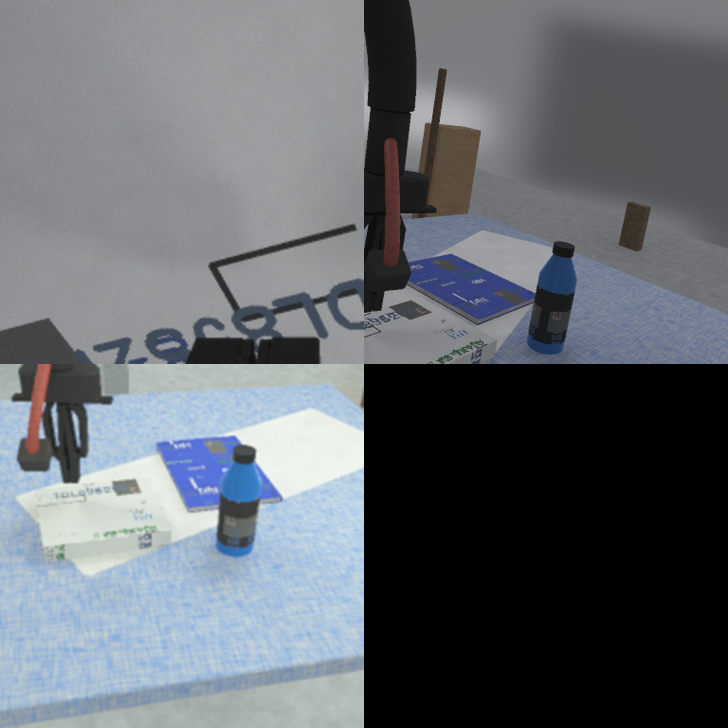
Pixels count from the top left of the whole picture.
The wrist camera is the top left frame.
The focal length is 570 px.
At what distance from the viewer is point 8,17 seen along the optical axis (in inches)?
4.84

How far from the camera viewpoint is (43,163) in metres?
0.139

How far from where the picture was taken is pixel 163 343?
159 millimetres

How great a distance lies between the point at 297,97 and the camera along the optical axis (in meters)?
0.113

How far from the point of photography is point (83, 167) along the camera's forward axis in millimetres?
137

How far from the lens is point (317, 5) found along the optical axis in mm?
103

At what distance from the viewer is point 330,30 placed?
10.5cm

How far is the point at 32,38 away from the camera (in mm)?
124
